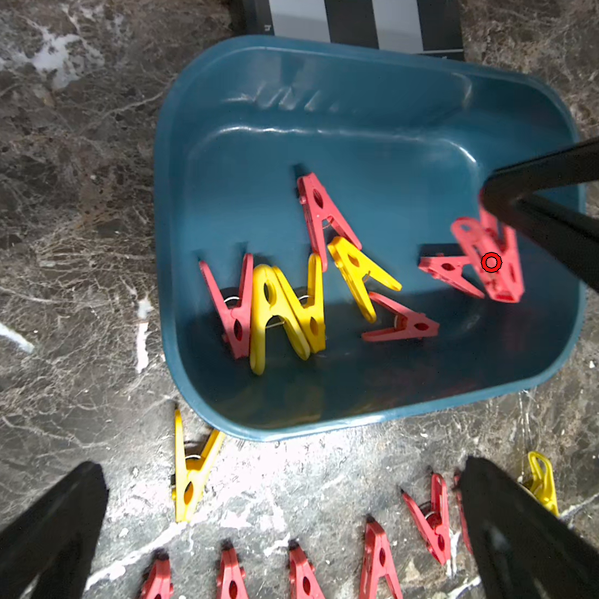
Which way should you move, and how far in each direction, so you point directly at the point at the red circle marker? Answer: The move is 105 millimeters to the right and 9 millimeters up.
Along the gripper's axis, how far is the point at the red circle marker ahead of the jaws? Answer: The point at the red circle marker: 99 millimeters.
